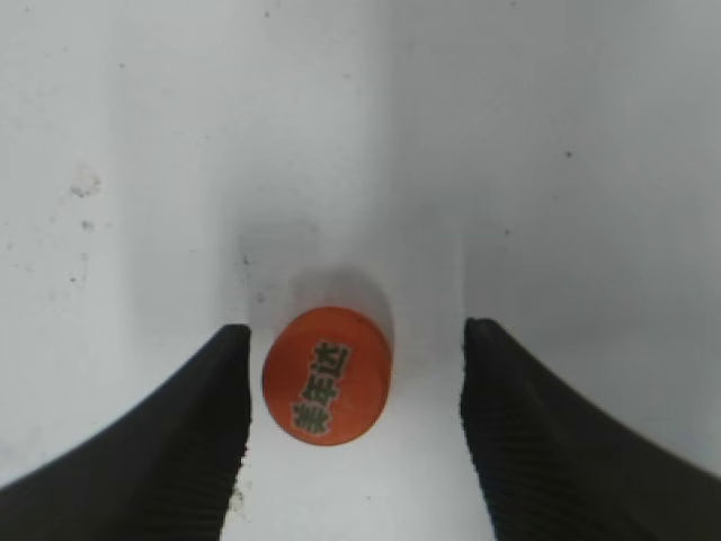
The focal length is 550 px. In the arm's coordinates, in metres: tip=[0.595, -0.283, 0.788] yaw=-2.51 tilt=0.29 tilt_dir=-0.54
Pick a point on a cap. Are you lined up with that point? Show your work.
Cap: at (327, 389)
Where the gripper would land: (357, 366)
Error right in the picture: about -0.005 m
Error up in the picture: about -0.004 m
Picture right, in the arm's axes = (cos(yaw), sin(yaw)) = (cos(-2.51), sin(-2.51)) = (-0.807, -0.590)
Picture up, in the arm's axes = (-sin(yaw), cos(yaw)) = (0.590, -0.807)
Move = error right * picture right + error up * picture up = -0.005 * (-0.807, -0.590) + (-0.004) * (0.590, -0.807) = (0.002, 0.006) m
Target = tip + move = (0.595, -0.283) + (0.002, 0.006) = (0.597, -0.277) m
Length of the move = sqrt(0.002^2 + 0.006^2) = 0.006 m
Lined up (within 0.02 m)? 0.006 < 0.02, so yes
